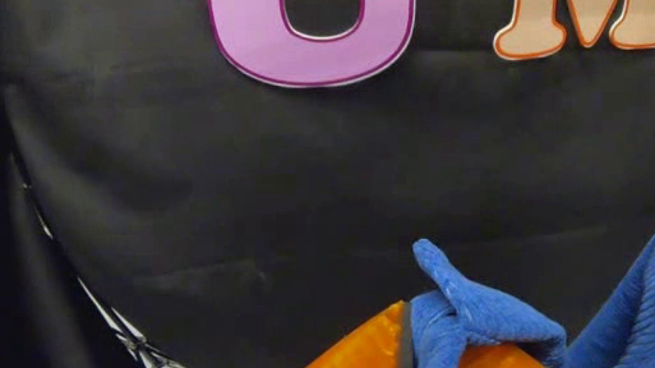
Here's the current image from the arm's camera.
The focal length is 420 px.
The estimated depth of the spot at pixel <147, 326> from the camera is 26.8 in.
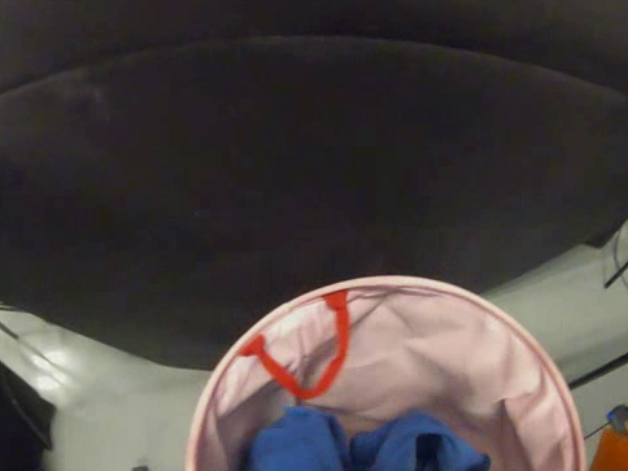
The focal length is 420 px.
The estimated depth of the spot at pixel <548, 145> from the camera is 18.2 in.
